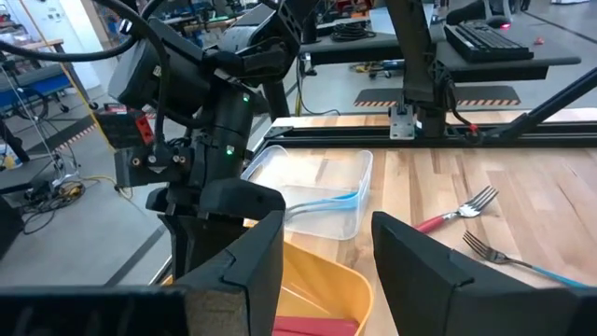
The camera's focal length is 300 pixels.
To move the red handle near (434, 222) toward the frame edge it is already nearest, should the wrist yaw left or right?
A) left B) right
A) left
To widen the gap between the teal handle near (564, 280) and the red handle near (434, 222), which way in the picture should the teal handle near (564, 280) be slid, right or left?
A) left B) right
B) right
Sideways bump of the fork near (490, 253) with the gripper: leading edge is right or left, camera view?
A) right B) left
A) right
